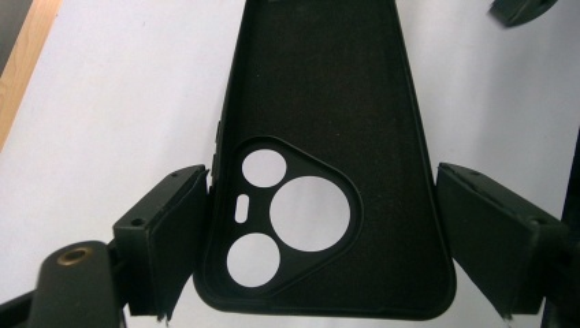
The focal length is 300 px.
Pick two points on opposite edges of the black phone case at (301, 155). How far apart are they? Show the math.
Real size ≈ 7.1 cm
Opposite edges: (216, 152), (428, 161)
Size in the image = √((428 − 216)² + (161 − 152)²) = 212 px
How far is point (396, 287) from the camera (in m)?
0.081
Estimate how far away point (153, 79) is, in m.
0.284
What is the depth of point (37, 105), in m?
0.324
